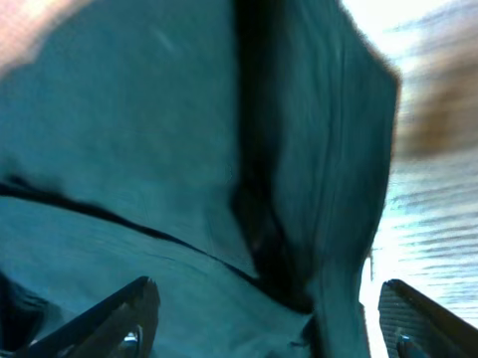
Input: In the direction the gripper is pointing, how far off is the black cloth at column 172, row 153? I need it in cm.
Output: about 6.7 cm
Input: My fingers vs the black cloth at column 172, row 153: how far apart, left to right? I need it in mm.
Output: 44 mm left
